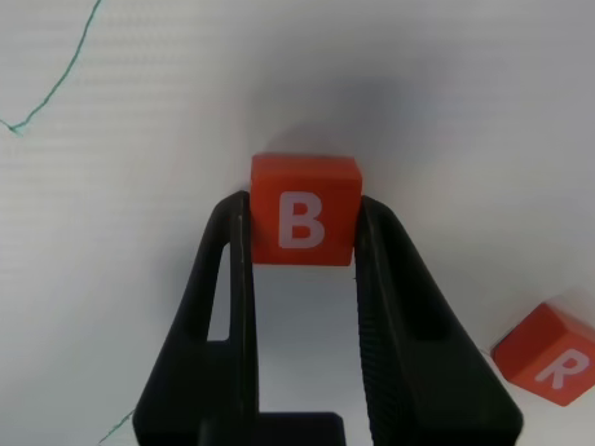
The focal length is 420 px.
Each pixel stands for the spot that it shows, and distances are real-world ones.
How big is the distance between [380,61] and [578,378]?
13.5 centimetres

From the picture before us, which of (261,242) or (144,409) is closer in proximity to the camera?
(144,409)

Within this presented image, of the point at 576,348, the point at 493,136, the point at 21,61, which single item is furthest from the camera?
the point at 576,348

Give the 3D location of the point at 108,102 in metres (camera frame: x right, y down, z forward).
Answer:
(-0.054, -0.035, 0.116)

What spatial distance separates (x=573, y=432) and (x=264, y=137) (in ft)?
0.649

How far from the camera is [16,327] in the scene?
150mm

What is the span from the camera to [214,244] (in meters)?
0.105

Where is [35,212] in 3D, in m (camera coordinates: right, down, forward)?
(-0.085, -0.003, 0.129)

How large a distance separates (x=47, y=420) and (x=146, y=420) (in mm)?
149

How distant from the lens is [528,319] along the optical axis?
163 millimetres

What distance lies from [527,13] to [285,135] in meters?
0.071

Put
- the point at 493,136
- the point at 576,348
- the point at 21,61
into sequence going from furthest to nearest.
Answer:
the point at 576,348, the point at 493,136, the point at 21,61

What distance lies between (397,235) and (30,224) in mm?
116

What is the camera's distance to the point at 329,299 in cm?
15.4

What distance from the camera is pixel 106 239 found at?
136 millimetres

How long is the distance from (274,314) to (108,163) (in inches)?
3.11

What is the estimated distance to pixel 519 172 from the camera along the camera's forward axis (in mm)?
137

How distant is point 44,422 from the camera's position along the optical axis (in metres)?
0.174

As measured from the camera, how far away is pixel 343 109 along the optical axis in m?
0.123

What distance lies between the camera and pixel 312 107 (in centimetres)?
12.2

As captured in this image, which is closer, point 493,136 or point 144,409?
point 144,409

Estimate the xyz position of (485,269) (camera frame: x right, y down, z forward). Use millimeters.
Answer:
(66, 17, 153)

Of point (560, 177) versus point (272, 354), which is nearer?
point (560, 177)
